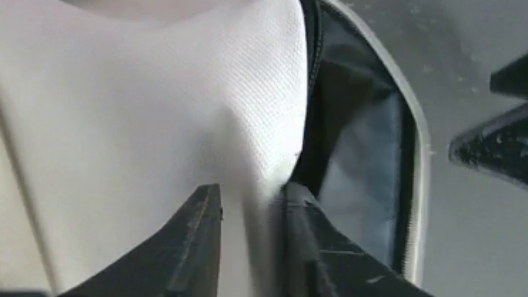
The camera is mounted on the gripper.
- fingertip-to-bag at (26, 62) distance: 5 in.
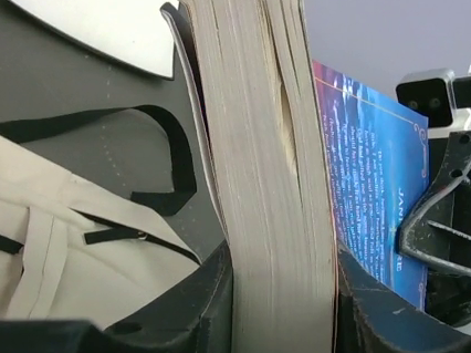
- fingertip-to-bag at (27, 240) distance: 10 in.
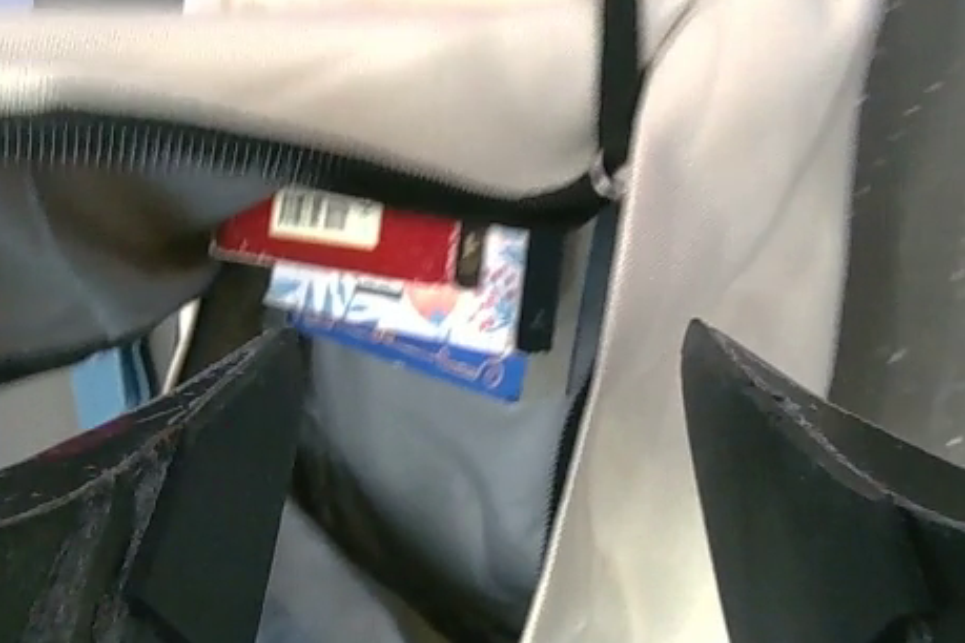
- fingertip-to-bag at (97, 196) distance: 7 in.
